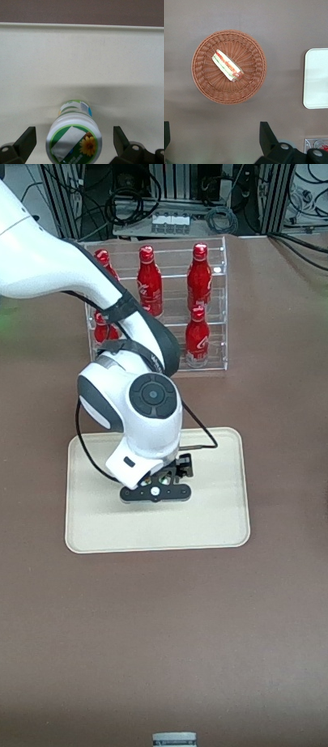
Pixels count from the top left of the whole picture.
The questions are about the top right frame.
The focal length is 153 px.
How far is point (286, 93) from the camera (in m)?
0.647
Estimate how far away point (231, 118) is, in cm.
65.6
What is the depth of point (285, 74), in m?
0.634
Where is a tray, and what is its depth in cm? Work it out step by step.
Position in the image: (324, 77)
Endpoints: (327, 48), (327, 108)
Apparent size = 108 - 48 = 60 px
Actual size ≈ 25.6 cm
Depth = focal length × actual size / apparent size = 153 × 25.6 / 60 = 65.3 cm
